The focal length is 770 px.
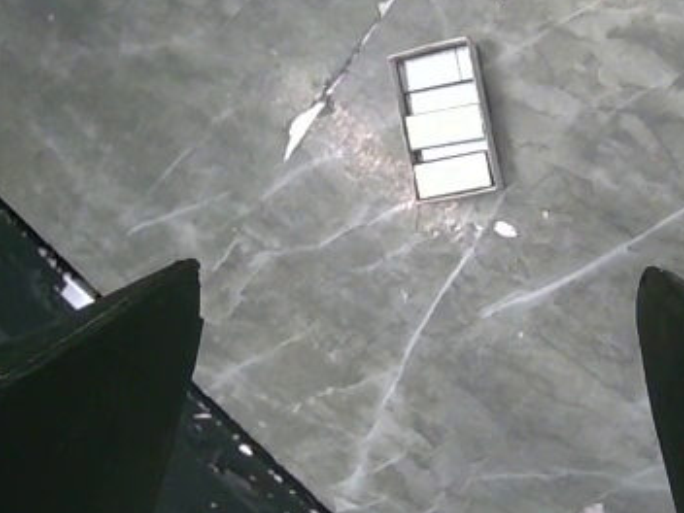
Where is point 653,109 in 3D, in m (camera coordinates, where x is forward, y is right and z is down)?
(0.242, 0.104, -0.049)

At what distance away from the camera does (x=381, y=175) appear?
11.22 inches

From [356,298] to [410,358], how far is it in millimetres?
31

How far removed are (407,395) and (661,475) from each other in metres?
0.095

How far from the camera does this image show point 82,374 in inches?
4.29

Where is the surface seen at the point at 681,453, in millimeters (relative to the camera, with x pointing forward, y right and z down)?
(118, 54, 31)

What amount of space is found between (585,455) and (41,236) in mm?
246

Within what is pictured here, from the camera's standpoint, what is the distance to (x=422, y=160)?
27.6 cm

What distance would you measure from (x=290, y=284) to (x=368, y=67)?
90 millimetres

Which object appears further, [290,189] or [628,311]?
[290,189]

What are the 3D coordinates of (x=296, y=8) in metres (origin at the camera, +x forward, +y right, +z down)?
(0.289, -0.017, -0.094)

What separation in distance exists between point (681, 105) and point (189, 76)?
7.45 inches

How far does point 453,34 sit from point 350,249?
89mm

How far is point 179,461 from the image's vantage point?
1.108 feet

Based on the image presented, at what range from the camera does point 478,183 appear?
0.875 feet

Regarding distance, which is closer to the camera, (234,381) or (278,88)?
(278,88)

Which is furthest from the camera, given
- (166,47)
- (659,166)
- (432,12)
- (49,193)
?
(49,193)

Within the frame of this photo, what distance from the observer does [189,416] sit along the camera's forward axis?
33.4cm

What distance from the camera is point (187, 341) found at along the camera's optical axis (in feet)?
0.485

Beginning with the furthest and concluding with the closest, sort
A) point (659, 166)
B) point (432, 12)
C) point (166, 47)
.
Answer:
point (166, 47) > point (432, 12) > point (659, 166)

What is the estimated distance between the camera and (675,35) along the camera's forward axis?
23.6 cm

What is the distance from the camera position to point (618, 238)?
0.253 meters

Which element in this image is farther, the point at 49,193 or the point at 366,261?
the point at 49,193
